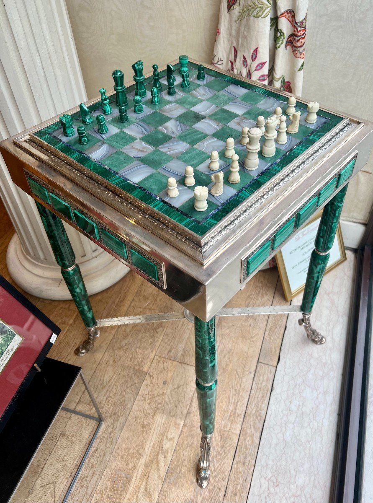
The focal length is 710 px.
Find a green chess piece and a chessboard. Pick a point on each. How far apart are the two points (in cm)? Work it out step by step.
Green chess piece: at (119, 88), depth ≈ 153.6 cm
Chessboard: at (183, 141), depth ≈ 146.1 cm
Difference across the image ≈ 18.8 cm
Depth difference = 153.6 − 146.1 = 7.5 cm
Distance = √(difference across the image² + depth difference²) = √(18.8² + 7.5²) = 20.2 cm
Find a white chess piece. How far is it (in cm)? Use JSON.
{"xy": [253, 149], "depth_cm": 136.9}
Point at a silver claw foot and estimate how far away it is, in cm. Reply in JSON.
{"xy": [204, 461], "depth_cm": 168.6}
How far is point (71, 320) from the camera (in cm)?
206.9
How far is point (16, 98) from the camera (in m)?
1.711
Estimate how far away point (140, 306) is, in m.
2.107
